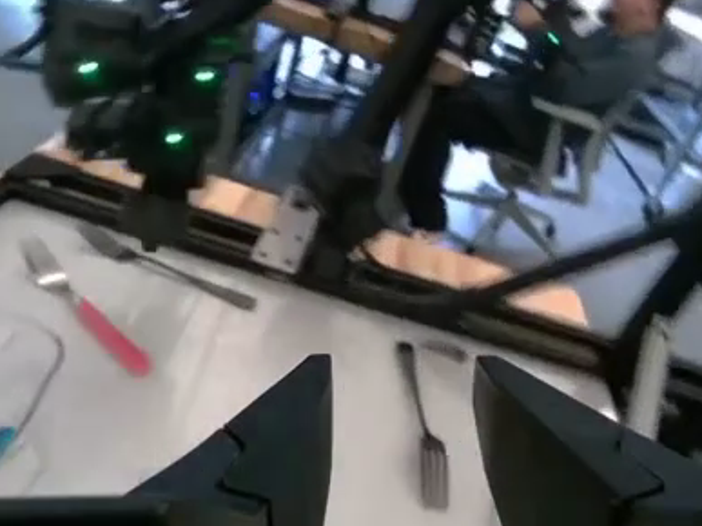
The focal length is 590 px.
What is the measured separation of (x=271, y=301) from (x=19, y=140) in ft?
6.988

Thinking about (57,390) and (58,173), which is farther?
(58,173)

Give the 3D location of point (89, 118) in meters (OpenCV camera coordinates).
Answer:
(-0.183, -0.101, 0.412)

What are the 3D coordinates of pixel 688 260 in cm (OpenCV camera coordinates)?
(36.4, -0.3, 63.1)

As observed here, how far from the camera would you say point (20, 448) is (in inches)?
17.83

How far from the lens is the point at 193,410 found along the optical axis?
530mm

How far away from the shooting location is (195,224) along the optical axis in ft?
2.443

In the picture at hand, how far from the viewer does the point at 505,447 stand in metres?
0.089

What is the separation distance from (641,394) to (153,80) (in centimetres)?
59.0

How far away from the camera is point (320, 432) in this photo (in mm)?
84

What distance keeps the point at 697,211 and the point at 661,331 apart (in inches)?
5.96

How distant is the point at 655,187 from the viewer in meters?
3.609

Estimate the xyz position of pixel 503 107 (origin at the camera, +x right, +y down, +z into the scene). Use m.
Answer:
(0.535, -0.544, 2.077)

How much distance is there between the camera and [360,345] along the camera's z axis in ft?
2.197

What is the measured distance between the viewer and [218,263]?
2.318 ft

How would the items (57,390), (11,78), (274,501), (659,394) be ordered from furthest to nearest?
(11,78) → (659,394) → (57,390) → (274,501)

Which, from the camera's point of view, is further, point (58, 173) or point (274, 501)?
point (58, 173)

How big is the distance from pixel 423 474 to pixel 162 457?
23.5cm

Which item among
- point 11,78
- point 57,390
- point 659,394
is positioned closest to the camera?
point 57,390

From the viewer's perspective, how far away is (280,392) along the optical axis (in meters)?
0.087

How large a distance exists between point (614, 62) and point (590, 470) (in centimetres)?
215.6

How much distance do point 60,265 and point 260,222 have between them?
0.824 feet

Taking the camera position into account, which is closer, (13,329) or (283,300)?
(13,329)
